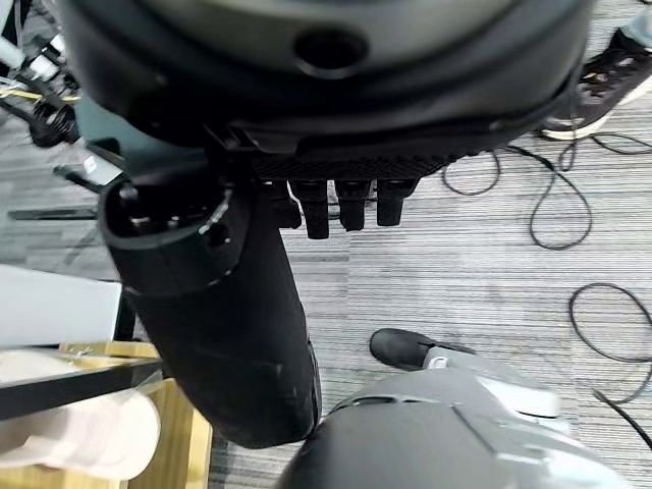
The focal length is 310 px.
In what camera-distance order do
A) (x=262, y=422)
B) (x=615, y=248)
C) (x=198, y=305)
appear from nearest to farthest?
(x=198, y=305)
(x=262, y=422)
(x=615, y=248)

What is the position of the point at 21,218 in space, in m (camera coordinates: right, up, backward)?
(-0.856, 0.101, -0.875)

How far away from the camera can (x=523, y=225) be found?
598mm

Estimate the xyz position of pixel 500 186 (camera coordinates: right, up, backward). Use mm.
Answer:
(351, 134, -619)

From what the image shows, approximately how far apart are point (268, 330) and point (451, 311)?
0.587 metres

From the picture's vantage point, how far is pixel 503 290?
585 mm

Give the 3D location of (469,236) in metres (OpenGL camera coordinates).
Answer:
(0.286, 0.035, -0.614)

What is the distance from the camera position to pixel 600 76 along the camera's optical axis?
0.535 meters

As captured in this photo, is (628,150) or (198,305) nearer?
(198,305)

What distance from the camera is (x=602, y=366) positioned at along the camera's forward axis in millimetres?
533

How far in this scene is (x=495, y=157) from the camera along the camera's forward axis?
632mm

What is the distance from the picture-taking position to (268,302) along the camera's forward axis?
7.4 cm

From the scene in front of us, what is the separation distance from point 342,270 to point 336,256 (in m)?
0.034

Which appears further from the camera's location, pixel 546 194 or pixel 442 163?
pixel 546 194

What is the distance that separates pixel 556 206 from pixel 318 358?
547 mm

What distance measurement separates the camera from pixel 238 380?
0.269 ft

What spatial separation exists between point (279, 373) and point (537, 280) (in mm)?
638

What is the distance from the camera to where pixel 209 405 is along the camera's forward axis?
0.295 ft

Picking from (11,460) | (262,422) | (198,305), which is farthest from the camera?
(11,460)

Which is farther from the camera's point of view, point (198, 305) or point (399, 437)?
point (399, 437)

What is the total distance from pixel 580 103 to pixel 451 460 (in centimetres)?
75.3

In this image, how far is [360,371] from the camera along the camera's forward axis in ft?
1.994

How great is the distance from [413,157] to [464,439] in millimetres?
85
